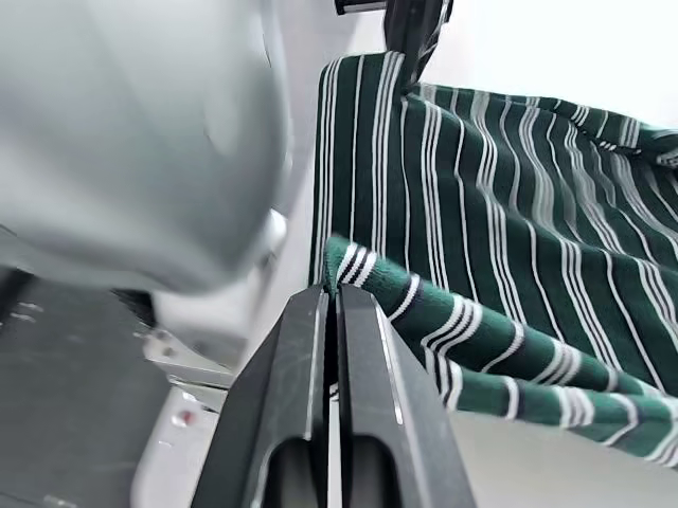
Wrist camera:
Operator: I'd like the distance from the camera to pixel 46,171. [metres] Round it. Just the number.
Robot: 0.10
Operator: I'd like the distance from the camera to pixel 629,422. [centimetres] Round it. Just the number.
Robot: 12
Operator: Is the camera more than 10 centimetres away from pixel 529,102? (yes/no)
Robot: Yes.
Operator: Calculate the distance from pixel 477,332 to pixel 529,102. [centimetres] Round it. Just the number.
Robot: 25
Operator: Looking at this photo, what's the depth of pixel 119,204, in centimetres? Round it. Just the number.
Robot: 11
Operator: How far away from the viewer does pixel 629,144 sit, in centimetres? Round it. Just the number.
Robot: 24
